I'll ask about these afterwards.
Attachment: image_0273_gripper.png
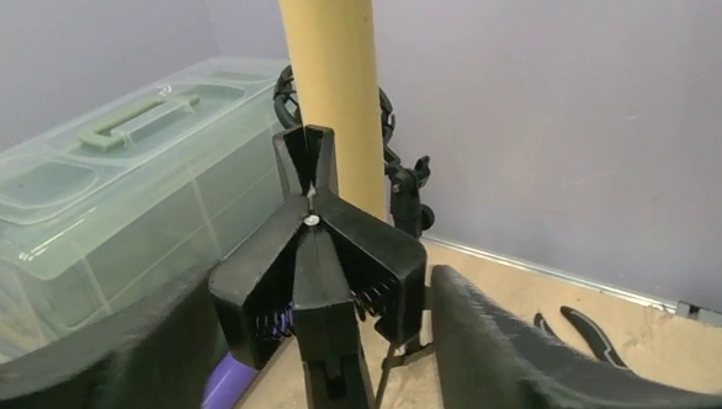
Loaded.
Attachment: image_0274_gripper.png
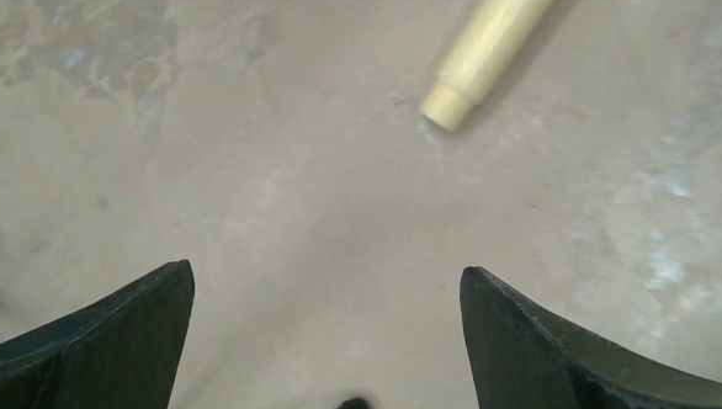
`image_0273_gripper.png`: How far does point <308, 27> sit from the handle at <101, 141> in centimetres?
around 35.3 centimetres
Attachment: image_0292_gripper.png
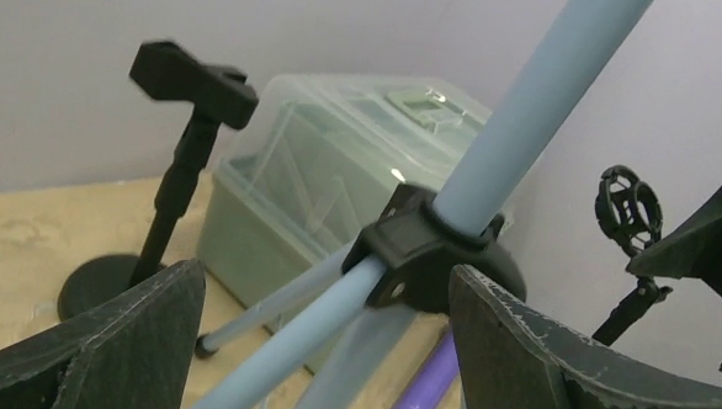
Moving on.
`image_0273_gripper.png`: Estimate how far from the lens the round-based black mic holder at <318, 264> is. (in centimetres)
around 12.7 centimetres
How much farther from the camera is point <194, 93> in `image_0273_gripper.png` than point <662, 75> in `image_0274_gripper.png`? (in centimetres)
27.7 centimetres
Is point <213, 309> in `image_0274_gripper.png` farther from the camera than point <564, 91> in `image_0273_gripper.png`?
no
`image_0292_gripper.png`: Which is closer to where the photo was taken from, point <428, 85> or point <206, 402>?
point <206, 402>
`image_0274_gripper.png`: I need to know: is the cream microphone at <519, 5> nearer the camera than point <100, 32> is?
yes
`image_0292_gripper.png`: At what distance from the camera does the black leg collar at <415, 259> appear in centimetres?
around 15.9 centimetres
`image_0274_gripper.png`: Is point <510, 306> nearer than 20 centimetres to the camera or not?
yes
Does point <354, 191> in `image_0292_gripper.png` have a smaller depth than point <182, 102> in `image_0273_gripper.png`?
yes
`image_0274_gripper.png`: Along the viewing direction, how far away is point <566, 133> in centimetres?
around 29.7 centimetres
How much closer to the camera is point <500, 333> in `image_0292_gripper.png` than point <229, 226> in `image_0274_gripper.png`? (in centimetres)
25.3 centimetres
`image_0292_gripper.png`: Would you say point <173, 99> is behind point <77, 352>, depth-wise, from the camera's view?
yes
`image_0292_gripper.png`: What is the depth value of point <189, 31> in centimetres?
around 52.5 centimetres
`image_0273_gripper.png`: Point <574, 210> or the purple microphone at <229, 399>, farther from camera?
point <574, 210>
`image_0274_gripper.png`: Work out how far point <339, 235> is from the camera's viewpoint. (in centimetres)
around 33.4 centimetres
